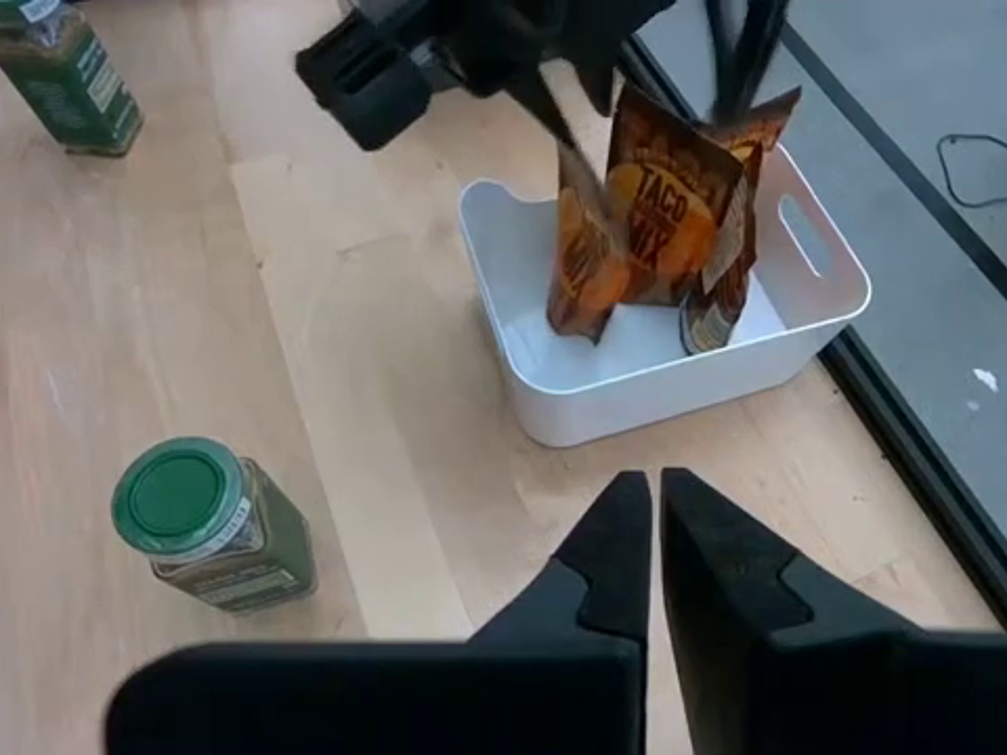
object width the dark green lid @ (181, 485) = 4 centimetres
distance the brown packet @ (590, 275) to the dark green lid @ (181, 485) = 21 centimetres
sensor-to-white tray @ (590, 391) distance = 32 centimetres
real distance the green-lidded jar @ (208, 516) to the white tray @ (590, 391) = 16 centimetres
